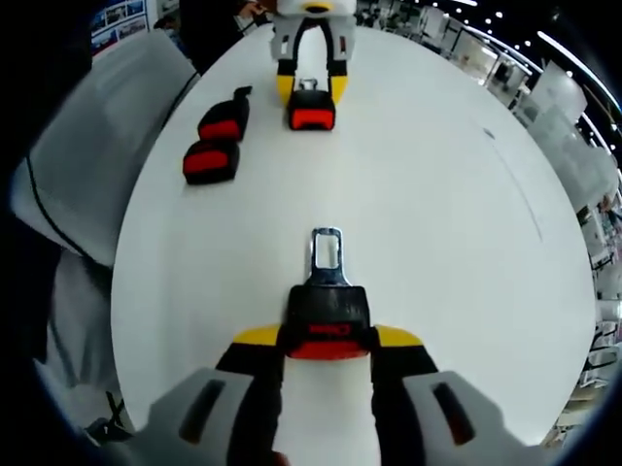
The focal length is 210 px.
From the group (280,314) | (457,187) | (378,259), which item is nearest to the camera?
(280,314)

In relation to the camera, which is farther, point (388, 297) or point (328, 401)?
point (388, 297)

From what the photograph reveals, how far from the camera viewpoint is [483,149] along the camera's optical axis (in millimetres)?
248

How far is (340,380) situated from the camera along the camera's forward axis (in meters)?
0.115

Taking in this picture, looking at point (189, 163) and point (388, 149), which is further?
point (388, 149)

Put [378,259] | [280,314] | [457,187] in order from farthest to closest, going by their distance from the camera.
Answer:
[457,187]
[378,259]
[280,314]

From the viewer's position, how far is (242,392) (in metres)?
0.048

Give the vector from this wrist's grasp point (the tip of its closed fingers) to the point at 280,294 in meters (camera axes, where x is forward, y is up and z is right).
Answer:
(0.012, 0.023, -0.029)

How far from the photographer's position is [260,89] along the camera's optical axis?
0.254 meters

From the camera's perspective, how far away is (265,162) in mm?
185

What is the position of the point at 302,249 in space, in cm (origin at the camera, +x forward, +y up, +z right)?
(15.2, -0.9, -1.1)

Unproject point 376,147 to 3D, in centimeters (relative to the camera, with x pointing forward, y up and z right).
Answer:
(20.7, 10.1, 6.6)

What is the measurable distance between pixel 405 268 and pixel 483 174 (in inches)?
8.60

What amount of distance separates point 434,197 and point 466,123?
0.887 feet

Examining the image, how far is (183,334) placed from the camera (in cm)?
11.7

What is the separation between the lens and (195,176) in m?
0.158

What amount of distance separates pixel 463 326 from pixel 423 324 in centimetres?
4.5

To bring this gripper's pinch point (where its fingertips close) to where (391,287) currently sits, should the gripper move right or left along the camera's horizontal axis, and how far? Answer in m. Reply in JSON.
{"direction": "right", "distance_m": 0.052}

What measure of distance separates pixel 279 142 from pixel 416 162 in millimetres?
153

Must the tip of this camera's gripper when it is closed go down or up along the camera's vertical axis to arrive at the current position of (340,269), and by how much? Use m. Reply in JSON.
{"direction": "up", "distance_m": 0.040}

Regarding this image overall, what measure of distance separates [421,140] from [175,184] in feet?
0.975

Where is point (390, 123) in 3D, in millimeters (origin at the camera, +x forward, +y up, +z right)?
(231, 152, 97)

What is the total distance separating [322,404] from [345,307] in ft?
0.243

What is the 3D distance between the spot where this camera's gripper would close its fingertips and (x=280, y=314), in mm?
31

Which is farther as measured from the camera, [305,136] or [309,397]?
[305,136]

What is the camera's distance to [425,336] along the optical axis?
0.425 feet

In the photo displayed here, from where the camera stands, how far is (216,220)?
0.514 ft
